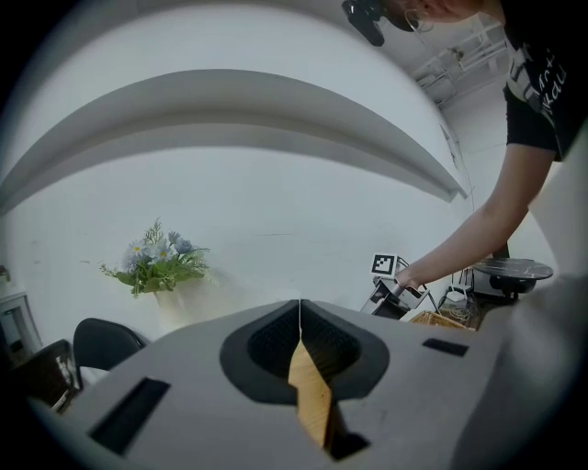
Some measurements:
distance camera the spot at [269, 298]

Around 398 millimeters.

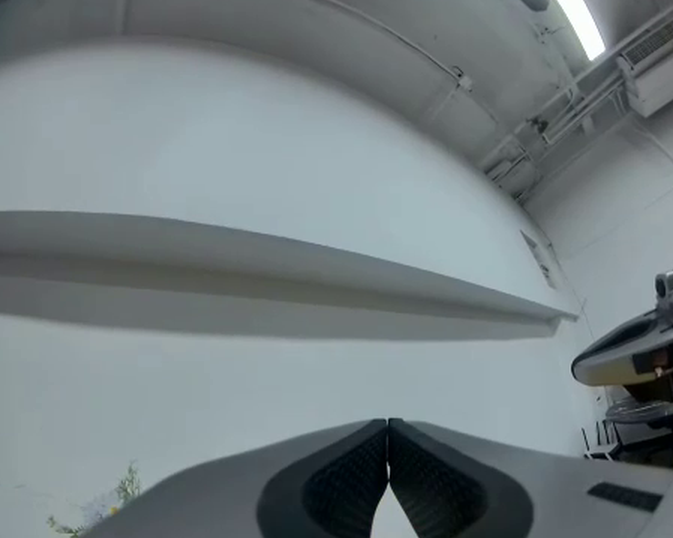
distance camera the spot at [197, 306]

Around 485 millimeters.

